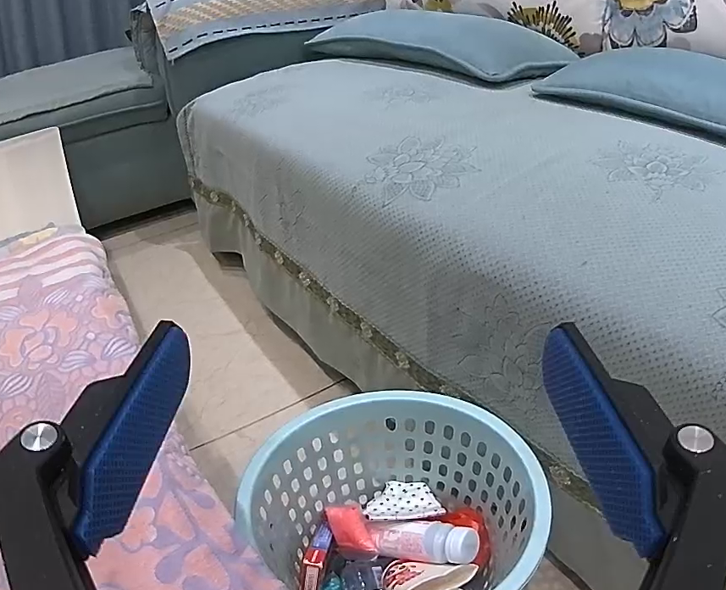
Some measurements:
Looking through the camera, the trash located at (399, 552) is about 51.0 cm away.
The shiny tiled floor located at (204, 326) sits 106.3 cm from the camera.
The Euclidean distance from the round light-blue plastic basket located at (285, 470) to the teal sofa located at (457, 199) measures 33.2 cm.
Between the surface at (53, 200) and the teal sofa located at (457, 199), the one lying at greater depth is the surface at (53, 200).
The round light-blue plastic basket located at (285, 470) sits 50.2 cm from the camera.
The 3D distance between the shiny tiled floor located at (204, 326) and the trash located at (399, 552) comes to 69.4 cm.
